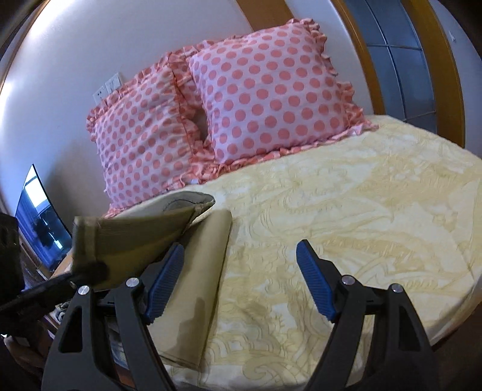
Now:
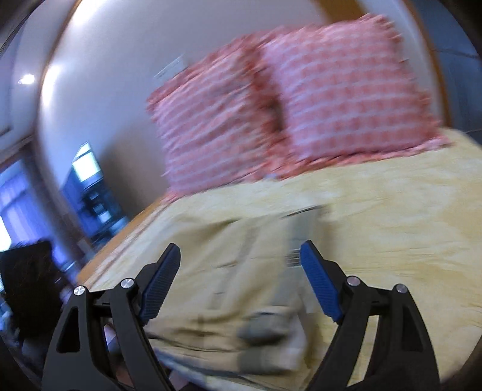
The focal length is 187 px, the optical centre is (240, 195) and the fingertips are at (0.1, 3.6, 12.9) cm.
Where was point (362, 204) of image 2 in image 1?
[272, 193]
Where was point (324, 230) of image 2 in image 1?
[234, 219]
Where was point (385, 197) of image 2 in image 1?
[297, 182]
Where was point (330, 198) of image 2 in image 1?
[243, 192]
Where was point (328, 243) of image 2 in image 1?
[236, 230]
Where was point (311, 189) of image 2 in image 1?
[228, 187]
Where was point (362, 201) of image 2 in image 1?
[272, 190]
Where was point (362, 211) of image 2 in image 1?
[270, 198]
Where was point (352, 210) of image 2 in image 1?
[261, 199]
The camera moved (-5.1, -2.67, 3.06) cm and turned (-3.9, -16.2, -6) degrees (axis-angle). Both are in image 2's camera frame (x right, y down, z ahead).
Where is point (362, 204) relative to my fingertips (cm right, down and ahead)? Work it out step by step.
Same point in image 1: (272, 193)
Lens distortion: too large to triangulate
Depth ~ 23.3 cm
Right of the camera ~ 18.1 cm
Down from the camera ~ 1.5 cm
From the fingertips = (right, down, depth) - fingertips = (18.1, 1.5, 23.3) - (0.1, 3.6, 12.9) = (18.0, -2.1, 10.4) cm
Would closing now pinch that exact spot? no
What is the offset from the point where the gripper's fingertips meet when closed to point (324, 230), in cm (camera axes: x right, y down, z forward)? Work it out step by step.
Same point in image 1: (234, 219)
Lens distortion: too large to triangulate
Depth ~ 22.9 cm
Right of the camera ~ 11.4 cm
Down from the camera ~ 4.7 cm
From the fingertips = (right, down, depth) - fingertips = (11.4, 4.7, 22.9) - (0.1, 3.6, 12.9) = (11.3, 1.1, 10.0) cm
Would closing now pinch that exact spot? no
